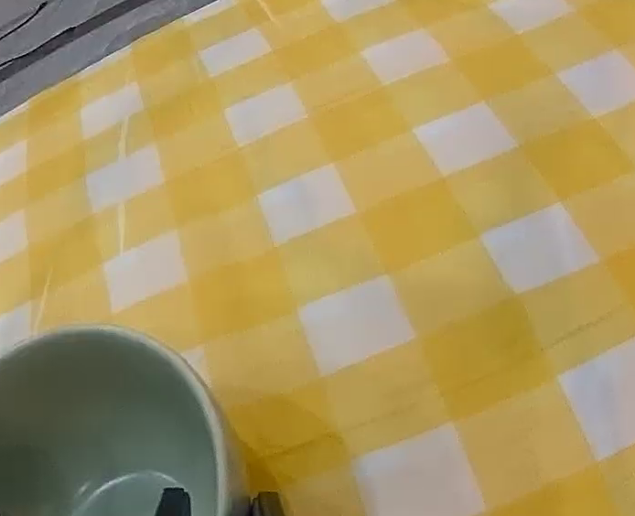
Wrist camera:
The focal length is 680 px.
**Question:** I'm checking: the spot at pixel column 595, row 482 further than 0.4 meters from the camera? Write 1 for yes and 0 for no.
**Answer:** 0

**Question:** Depth estimate for the spot at pixel column 104, row 510, please. In m, please.
**Answer:** 0.169

**Question:** Depth reading at the spot at pixel column 181, row 209? In m, please.
**Answer:** 0.265

